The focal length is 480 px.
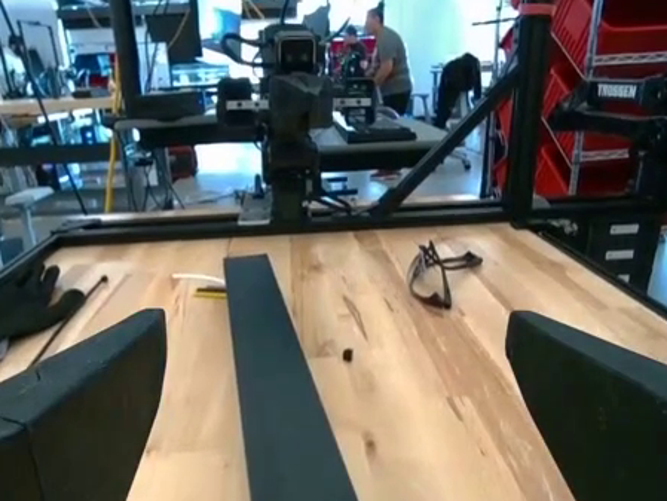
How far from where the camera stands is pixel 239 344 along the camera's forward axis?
0.360 m

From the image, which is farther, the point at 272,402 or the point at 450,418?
the point at 450,418

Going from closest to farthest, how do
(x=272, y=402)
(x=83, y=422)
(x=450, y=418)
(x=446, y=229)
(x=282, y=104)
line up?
(x=83, y=422), (x=272, y=402), (x=450, y=418), (x=282, y=104), (x=446, y=229)

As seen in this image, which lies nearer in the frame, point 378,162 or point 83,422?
point 83,422

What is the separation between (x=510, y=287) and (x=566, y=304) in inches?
2.36

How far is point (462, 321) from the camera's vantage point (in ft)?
1.563

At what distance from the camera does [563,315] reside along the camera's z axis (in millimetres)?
487

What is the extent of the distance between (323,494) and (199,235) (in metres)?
0.559

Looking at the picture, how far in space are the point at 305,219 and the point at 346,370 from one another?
38.4 centimetres

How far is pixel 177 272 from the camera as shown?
2.008 ft

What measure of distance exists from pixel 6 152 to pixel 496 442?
3.438 m

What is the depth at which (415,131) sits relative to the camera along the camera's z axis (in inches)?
51.57

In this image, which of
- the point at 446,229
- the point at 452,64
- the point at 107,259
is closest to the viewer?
the point at 107,259

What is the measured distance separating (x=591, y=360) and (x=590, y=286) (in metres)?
0.521

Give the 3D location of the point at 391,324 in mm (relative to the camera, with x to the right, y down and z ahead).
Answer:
(56, 73, 475)

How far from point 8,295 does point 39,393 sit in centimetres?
57.4

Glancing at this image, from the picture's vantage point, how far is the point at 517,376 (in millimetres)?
106

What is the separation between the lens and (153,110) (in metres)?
1.081

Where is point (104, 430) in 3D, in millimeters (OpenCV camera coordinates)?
(-36, 28, 73)

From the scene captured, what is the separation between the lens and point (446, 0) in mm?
3993

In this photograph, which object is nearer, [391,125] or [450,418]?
[450,418]

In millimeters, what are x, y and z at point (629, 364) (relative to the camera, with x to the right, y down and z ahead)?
(48, 19, 81)

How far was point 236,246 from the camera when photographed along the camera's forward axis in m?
0.700
